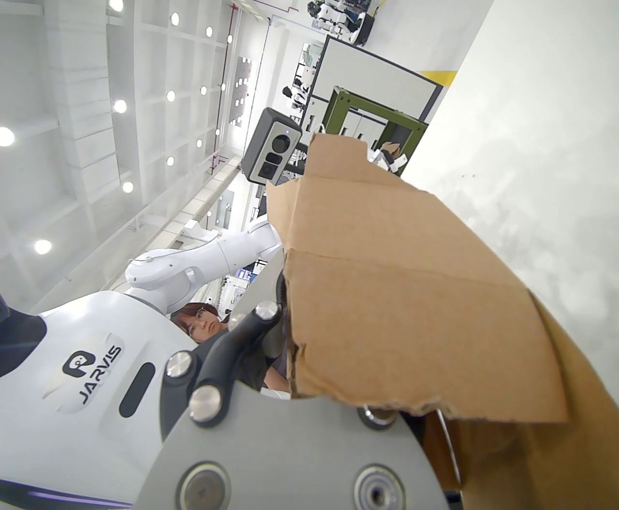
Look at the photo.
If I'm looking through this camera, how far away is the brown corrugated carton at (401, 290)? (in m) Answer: 0.066
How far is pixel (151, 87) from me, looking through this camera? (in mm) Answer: 4772
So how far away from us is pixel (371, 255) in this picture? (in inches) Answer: 2.9
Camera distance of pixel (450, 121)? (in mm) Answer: 423
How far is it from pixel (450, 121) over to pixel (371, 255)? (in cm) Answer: 50.0
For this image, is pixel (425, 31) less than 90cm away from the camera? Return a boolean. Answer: False
